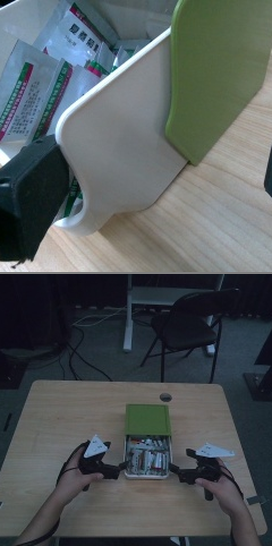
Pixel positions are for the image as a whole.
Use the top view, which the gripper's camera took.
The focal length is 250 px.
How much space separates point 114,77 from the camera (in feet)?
0.27

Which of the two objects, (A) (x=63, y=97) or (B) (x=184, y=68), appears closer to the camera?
(B) (x=184, y=68)

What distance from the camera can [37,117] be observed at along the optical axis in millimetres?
164

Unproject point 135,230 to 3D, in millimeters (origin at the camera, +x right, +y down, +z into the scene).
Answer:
(0, 64, 168)

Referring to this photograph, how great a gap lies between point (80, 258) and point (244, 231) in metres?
0.11

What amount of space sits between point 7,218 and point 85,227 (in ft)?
0.19

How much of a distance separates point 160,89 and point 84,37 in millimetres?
110

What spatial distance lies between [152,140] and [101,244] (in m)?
0.09

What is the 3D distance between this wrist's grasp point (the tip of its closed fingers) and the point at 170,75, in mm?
35

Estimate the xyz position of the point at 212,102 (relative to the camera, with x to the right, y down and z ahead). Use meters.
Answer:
(0.050, -0.022, 0.161)

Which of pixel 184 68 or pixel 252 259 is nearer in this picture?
pixel 184 68

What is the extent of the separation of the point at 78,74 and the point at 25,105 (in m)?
0.04

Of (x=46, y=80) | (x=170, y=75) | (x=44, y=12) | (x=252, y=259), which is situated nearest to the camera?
(x=170, y=75)

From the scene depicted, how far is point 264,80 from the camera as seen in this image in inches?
9.71

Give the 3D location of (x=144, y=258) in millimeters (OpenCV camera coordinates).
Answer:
(5, 77, 155)

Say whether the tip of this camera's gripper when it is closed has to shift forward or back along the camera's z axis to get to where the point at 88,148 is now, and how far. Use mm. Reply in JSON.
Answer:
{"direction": "back", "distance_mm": 23}

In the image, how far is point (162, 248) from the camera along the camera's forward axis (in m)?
0.16

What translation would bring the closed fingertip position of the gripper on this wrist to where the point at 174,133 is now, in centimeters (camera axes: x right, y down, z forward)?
(1.0, -0.8, 2.5)

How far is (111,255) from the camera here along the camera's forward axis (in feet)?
0.52

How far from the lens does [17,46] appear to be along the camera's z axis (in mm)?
149

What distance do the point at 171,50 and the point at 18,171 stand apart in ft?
0.24

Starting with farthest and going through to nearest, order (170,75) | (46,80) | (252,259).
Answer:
1. (46,80)
2. (252,259)
3. (170,75)

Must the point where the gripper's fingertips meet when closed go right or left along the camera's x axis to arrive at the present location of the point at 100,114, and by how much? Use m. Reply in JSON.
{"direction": "left", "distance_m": 0.024}

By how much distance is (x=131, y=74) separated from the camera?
87 millimetres

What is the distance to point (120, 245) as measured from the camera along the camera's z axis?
0.16 meters

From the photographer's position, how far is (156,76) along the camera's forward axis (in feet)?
0.32

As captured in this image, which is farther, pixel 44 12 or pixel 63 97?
pixel 44 12
